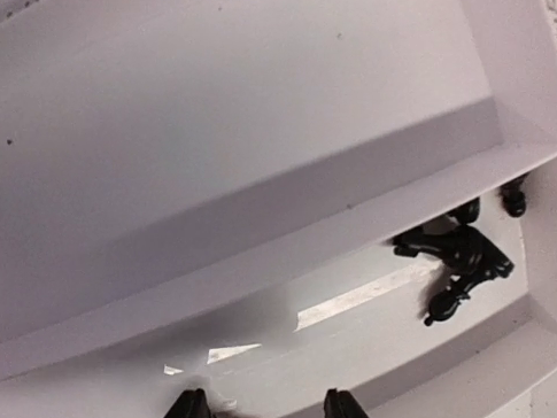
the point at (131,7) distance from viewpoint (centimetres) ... 10.3
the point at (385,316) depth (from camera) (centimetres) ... 12.9
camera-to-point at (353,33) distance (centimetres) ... 11.3
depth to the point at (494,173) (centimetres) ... 10.6
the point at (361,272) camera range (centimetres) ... 12.5
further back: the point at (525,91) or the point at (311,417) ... point at (311,417)
